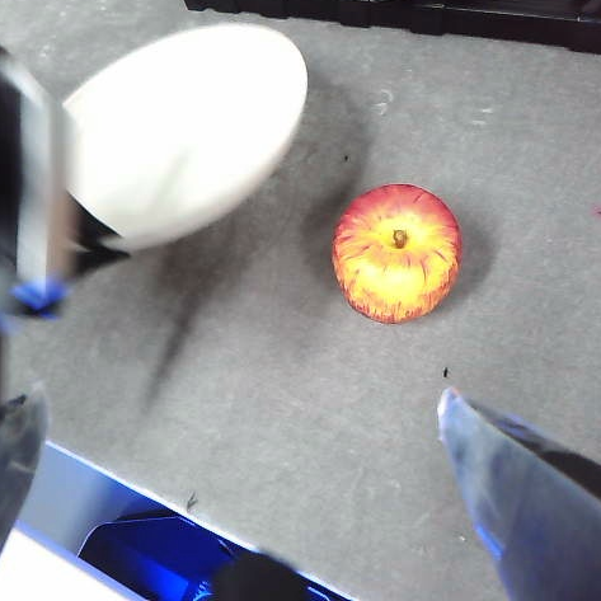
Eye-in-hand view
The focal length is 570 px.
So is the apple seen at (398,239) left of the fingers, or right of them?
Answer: right
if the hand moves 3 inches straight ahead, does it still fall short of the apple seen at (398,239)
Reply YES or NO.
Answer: YES
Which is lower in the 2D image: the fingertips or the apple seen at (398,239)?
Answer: the fingertips
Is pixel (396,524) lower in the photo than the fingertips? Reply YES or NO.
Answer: YES
